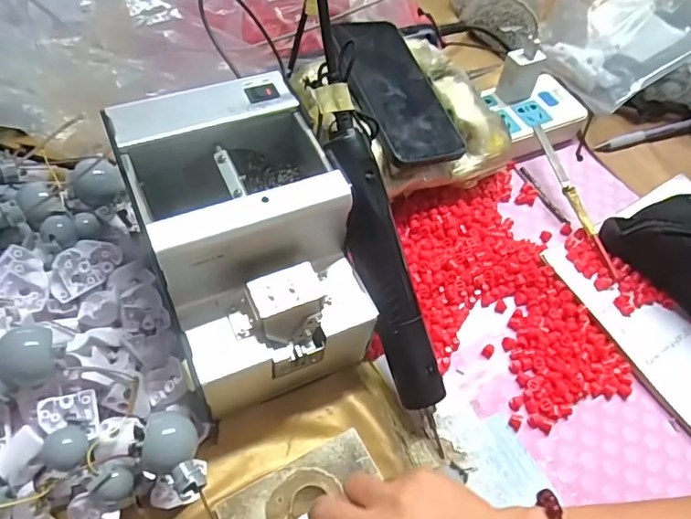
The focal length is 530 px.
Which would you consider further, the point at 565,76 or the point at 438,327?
the point at 565,76

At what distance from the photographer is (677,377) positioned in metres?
0.44

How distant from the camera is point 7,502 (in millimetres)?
307

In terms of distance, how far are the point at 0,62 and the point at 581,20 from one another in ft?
2.25

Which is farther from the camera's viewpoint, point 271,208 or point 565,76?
point 565,76

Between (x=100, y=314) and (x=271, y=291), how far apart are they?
12.9 cm

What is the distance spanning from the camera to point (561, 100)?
611 millimetres

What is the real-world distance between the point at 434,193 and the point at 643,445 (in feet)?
0.91

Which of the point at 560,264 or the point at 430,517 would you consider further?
the point at 560,264

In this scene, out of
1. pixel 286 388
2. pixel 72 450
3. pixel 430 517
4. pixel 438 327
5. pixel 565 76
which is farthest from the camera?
pixel 565 76

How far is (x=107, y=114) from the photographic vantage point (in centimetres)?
34.8

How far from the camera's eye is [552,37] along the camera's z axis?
0.71 metres

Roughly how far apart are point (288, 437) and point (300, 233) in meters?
0.15

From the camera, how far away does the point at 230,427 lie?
15.07 inches

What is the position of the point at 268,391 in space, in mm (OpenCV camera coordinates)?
(-57, 98, 395)

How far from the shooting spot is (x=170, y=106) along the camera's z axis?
1.191 ft

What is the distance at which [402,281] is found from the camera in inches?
14.68

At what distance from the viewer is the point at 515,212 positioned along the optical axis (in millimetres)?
543

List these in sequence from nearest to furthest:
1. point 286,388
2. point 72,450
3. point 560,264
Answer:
point 72,450
point 286,388
point 560,264

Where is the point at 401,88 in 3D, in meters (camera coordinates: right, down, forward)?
(0.053, -0.161, 0.500)

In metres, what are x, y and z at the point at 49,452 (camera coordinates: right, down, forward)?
(-0.173, 0.113, 0.312)

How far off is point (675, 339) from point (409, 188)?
0.884 ft

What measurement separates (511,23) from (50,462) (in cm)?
70.0
